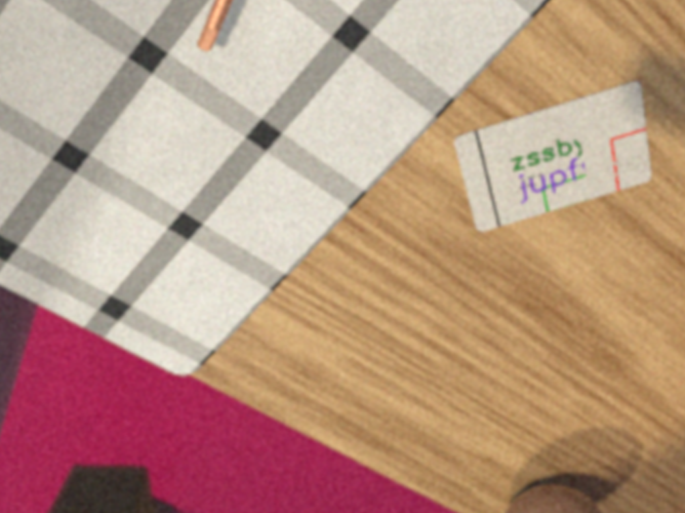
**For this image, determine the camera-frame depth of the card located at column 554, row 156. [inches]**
16.4 in or so.

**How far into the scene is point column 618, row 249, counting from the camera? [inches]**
17.7 in.

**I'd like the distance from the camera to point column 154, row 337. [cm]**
Roughly 45.3 cm from the viewpoint.

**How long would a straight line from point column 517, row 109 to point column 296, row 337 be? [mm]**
160 mm

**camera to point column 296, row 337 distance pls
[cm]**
Looks like 46.4 cm.

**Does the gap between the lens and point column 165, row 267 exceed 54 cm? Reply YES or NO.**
NO

